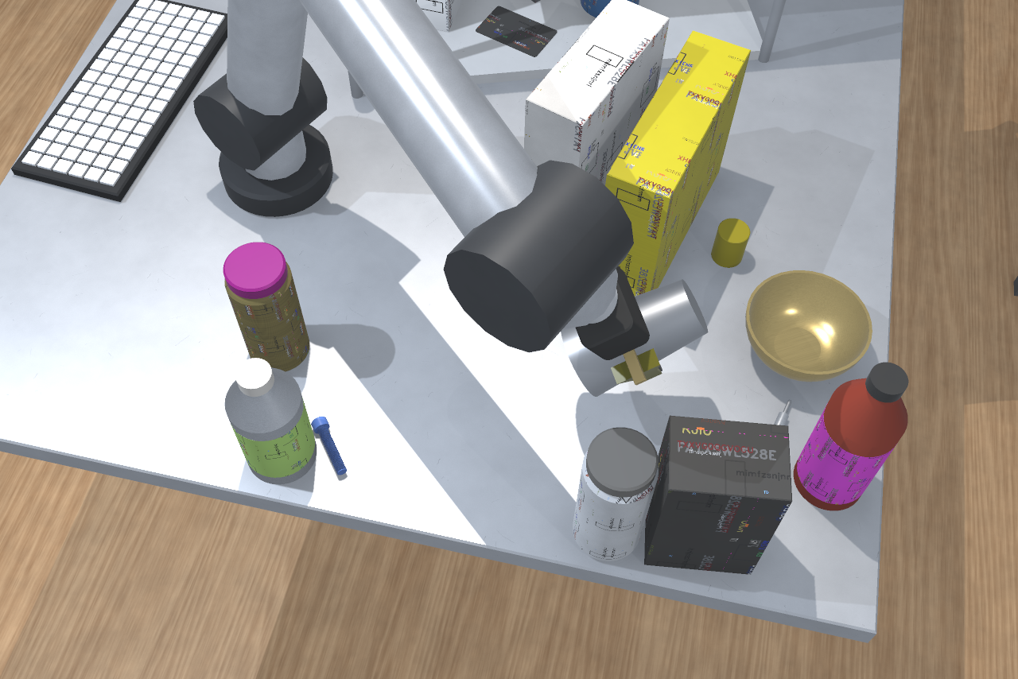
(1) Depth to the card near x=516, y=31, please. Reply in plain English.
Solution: The depth is 131.4 cm.
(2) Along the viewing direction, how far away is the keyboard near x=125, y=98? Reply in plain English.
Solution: It's about 124.2 cm away.
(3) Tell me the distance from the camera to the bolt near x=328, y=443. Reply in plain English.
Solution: I'd estimate 101.3 cm.
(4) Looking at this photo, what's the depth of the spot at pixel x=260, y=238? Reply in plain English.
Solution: The depth is 115.7 cm.
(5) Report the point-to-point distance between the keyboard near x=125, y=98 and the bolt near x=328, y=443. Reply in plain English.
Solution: Just about 51.4 cm.
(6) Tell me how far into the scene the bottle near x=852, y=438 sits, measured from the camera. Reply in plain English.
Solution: About 89.0 cm from the camera.
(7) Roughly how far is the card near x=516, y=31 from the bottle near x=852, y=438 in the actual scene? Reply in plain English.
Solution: Best guess: 67.9 cm.
